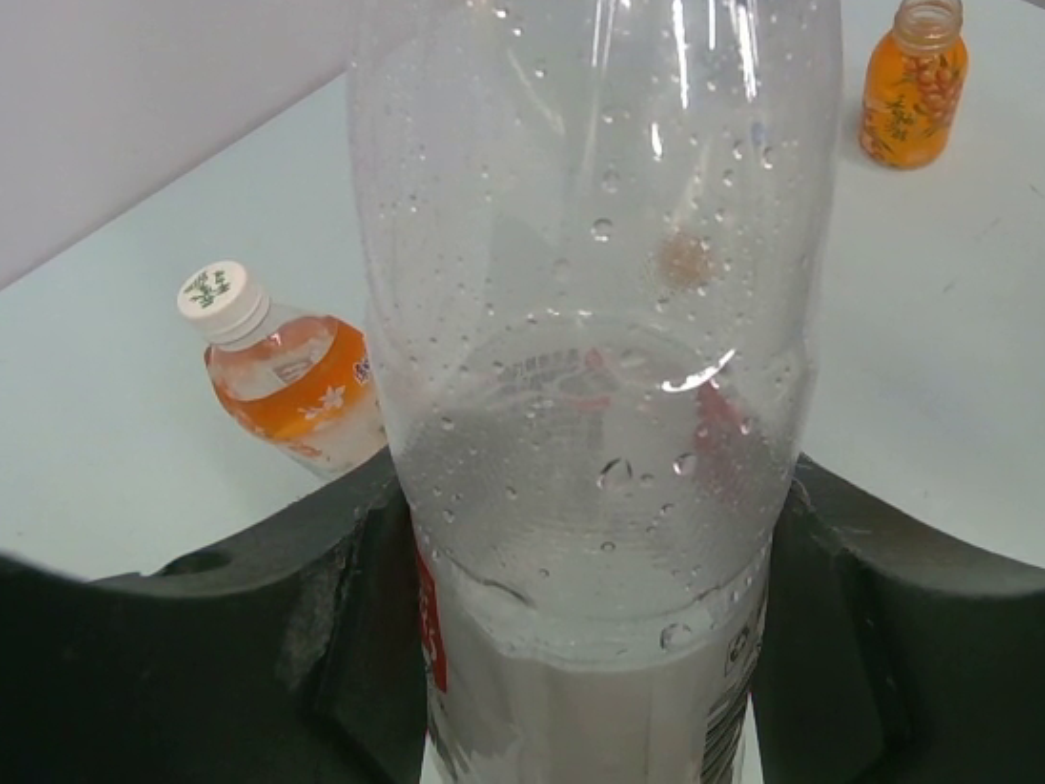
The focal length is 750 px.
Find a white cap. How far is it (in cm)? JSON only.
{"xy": [222, 302], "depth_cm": 28.5}
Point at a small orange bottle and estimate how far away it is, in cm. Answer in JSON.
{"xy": [922, 60], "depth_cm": 47.1}
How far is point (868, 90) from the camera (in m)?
0.515
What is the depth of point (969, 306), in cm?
47.8
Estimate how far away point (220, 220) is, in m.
0.632
